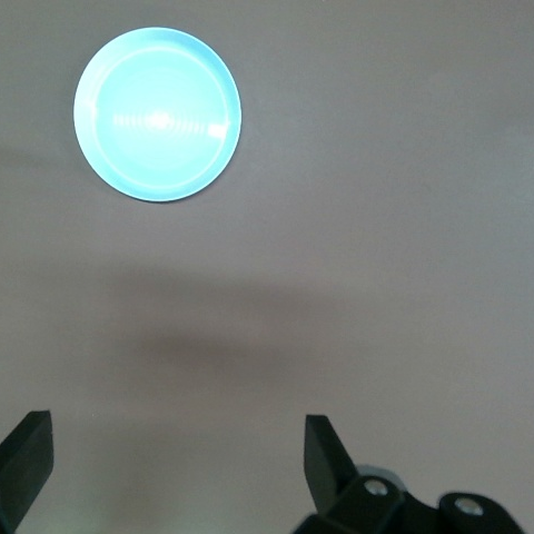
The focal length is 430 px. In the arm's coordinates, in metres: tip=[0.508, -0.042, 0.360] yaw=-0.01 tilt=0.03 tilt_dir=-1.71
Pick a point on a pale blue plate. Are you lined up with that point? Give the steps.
Pale blue plate: pixel (158, 115)
Where the gripper would land: (200, 274)
Error right in the picture: about -0.045 m
Error up in the picture: about 0.186 m
Picture right, in the arm's axes = (cos(yaw), sin(yaw)) = (cos(-0.01), sin(-0.01)) = (1.000, -0.010)
Picture up, in the arm's axes = (-sin(yaw), cos(yaw)) = (0.010, 1.000)
Move = error right * picture right + error up * picture up = -0.045 * (1.000, -0.010) + 0.186 * (0.010, 1.000) = (-0.043, 0.186) m
Goal = tip + move = (0.508, -0.042) + (-0.043, 0.186) = (0.465, 0.144) m
Distance to move = sqrt((-0.043)^2 + 0.186^2) = 0.191 m
Lined up (within 0.02 m)? 0.191 >= 0.02, so no
